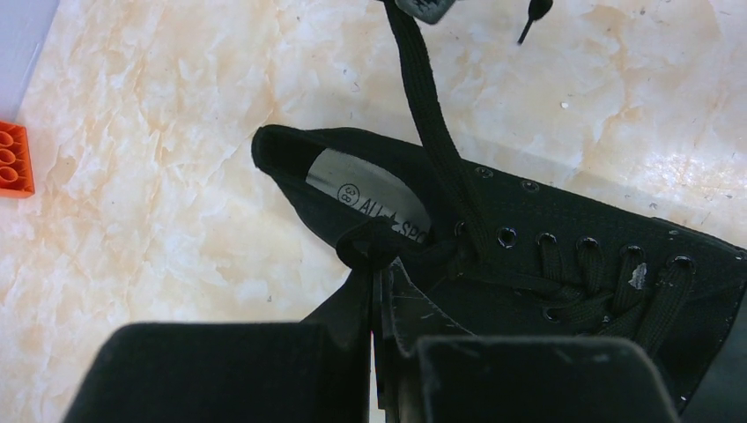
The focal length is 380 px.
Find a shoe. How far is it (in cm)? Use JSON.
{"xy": [536, 262], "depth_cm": 15.2}
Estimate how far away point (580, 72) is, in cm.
20.1
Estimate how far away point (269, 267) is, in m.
0.246
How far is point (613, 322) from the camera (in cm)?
14.6
